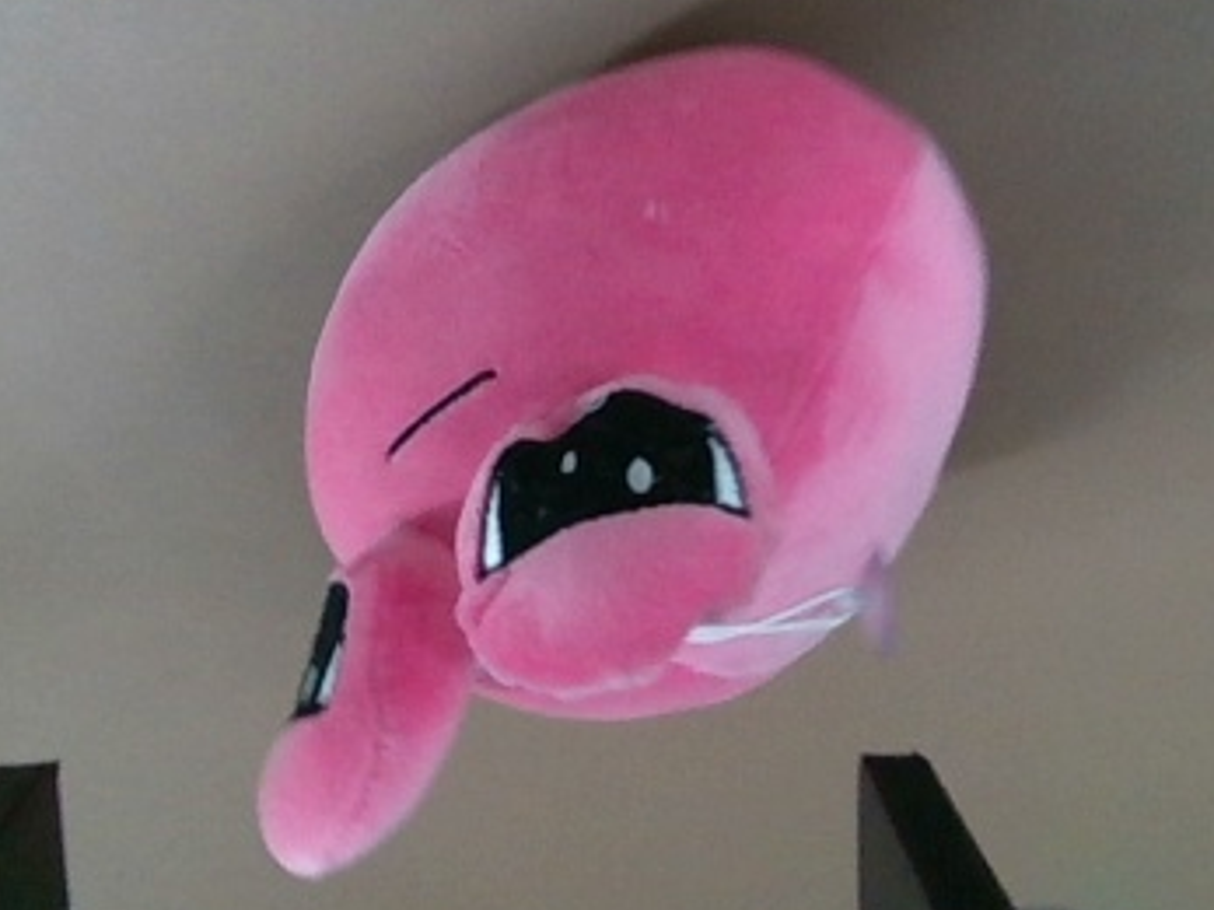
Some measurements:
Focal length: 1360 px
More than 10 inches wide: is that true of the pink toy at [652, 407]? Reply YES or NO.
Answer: NO
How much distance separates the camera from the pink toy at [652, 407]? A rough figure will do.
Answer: Maybe 25 centimeters.
